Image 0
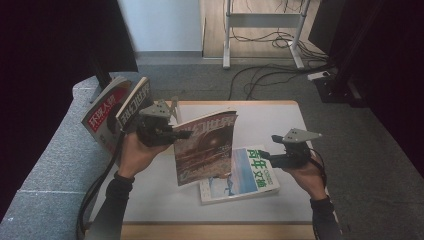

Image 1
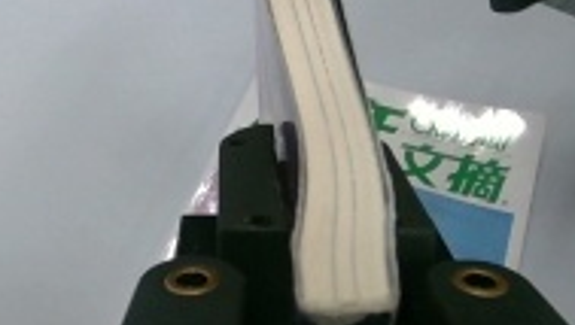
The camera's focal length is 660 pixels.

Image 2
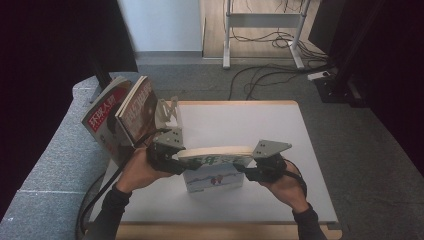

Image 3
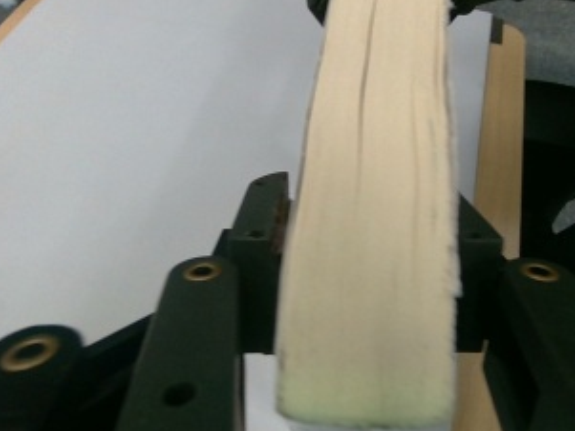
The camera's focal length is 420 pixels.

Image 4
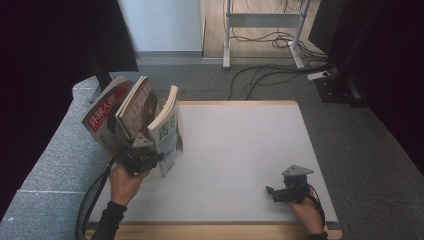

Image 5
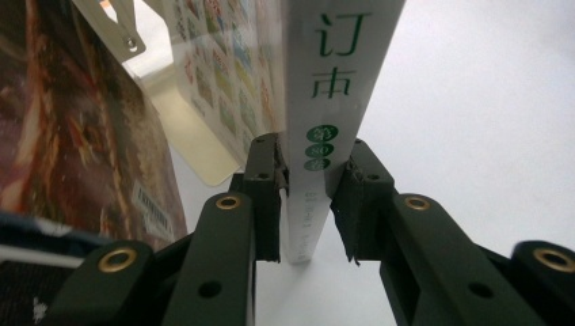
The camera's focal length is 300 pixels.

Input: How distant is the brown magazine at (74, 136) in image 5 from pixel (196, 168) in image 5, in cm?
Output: 12.0 centimetres
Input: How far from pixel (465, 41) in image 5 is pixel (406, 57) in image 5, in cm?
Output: 6.8 centimetres
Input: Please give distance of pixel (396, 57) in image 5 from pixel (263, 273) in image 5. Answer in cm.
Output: 23.5 centimetres
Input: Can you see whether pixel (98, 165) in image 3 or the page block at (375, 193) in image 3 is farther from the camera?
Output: pixel (98, 165) in image 3
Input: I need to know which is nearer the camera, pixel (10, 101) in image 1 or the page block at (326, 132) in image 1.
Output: the page block at (326, 132) in image 1
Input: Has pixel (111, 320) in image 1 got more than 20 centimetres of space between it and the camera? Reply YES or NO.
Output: YES
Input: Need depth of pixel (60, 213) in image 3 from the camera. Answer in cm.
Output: 35.9 centimetres
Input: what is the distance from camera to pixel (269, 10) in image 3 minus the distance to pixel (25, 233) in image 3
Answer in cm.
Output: 12.2 centimetres
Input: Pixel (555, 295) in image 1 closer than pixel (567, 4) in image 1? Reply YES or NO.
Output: YES
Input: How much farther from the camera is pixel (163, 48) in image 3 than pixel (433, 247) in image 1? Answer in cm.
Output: 36.4 centimetres
